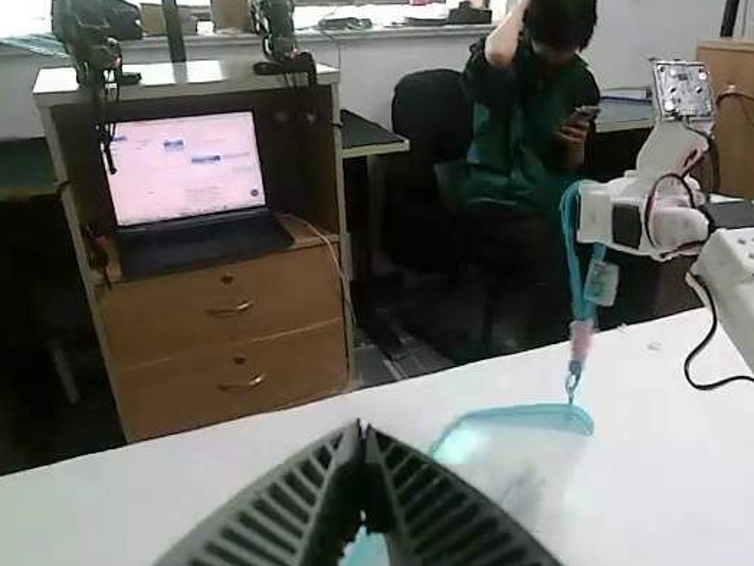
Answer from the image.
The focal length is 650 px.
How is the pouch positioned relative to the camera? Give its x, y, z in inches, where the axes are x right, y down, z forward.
4.4, 5.6, 23.1
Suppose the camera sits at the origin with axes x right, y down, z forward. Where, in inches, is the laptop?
-20.3, -12.4, 62.4
